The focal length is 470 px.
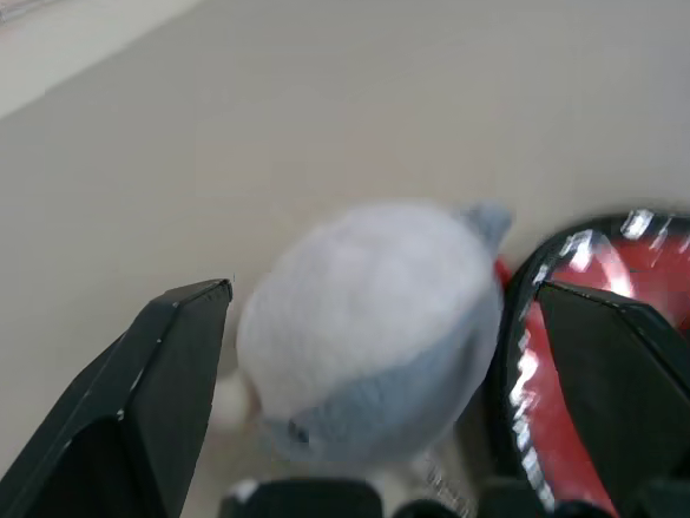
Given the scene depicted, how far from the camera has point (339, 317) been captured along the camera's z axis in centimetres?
11.1

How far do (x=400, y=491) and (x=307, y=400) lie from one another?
0.062m

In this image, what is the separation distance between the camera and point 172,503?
0.070 metres

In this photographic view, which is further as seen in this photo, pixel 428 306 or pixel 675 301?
pixel 675 301

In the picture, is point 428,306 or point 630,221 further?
point 630,221

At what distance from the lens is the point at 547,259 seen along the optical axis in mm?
186

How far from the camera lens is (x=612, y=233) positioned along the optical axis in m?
0.203

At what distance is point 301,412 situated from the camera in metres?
0.111

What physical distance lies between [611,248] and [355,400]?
151 millimetres

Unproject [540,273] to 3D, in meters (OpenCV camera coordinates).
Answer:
(0.077, 0.006, 0.181)

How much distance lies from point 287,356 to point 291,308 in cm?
1.2

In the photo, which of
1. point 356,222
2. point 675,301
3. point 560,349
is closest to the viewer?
point 560,349

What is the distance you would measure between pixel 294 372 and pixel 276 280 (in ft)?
0.090

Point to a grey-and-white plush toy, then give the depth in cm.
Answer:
(370, 313), 11.0 cm

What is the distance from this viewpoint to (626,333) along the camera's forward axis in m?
0.074

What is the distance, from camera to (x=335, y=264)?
0.394 feet

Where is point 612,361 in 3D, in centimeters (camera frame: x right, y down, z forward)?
(4.5, 1.7, 7.7)

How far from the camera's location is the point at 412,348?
0.108m
